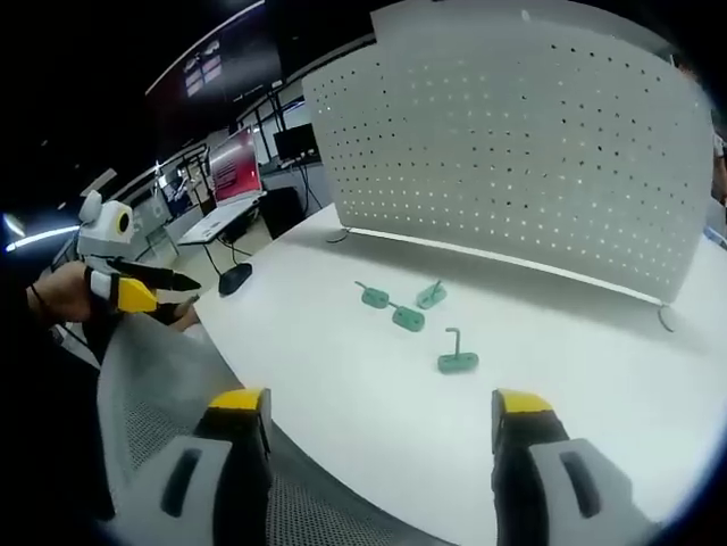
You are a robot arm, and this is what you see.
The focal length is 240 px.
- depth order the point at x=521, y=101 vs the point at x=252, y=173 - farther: The point at x=252, y=173
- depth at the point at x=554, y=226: 27 centimeters
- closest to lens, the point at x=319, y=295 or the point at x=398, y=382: The point at x=398, y=382
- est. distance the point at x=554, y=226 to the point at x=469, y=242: 15 centimeters
